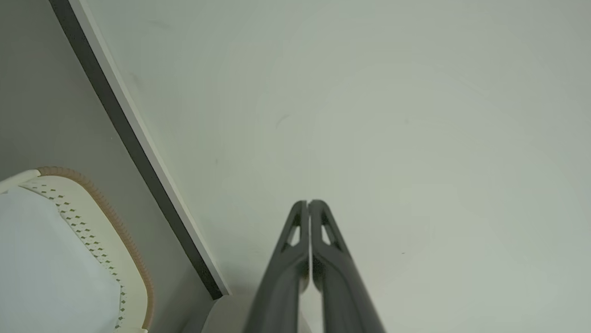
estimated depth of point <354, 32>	49.1 cm.
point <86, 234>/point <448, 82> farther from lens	Point <448, 82>.
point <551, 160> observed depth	54.3 cm.
